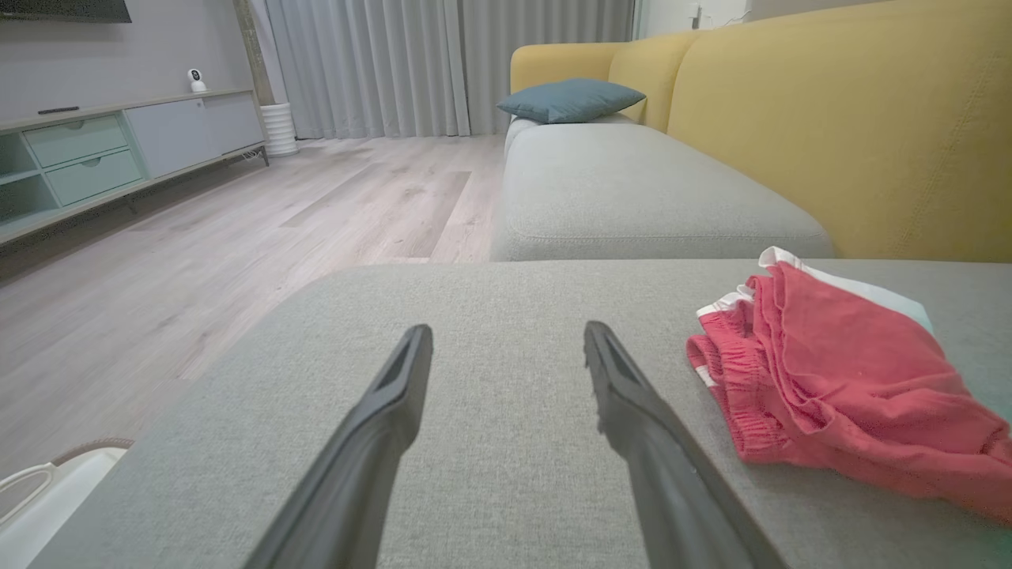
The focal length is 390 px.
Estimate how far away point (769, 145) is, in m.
0.83
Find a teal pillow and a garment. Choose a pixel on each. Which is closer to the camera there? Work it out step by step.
Teal pillow: at (574, 99), depth ≈ 154.9 cm
Garment: at (838, 388), depth ≈ 18.0 cm
Compare the depths: 18.0 < 154.9
Answer: garment
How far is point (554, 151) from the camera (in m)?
1.03
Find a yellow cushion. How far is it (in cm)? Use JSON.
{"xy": [844, 99], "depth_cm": 62.6}
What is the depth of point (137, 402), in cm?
77.9
